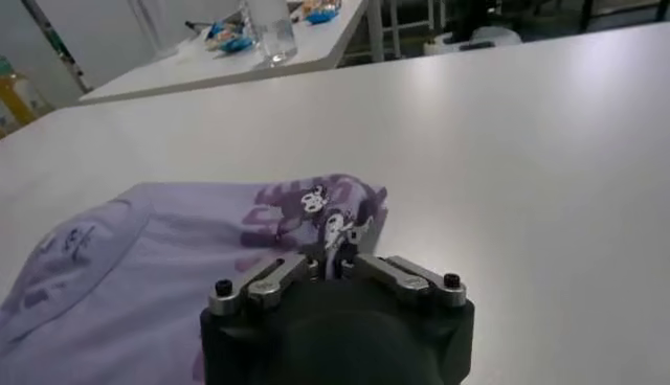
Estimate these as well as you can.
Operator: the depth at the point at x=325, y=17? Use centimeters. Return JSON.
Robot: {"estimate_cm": 84}
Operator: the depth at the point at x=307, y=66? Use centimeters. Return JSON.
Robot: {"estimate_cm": 62}
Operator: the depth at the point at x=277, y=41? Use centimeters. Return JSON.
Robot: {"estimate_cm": 61}
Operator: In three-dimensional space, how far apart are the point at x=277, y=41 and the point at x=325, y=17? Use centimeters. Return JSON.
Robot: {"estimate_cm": 29}
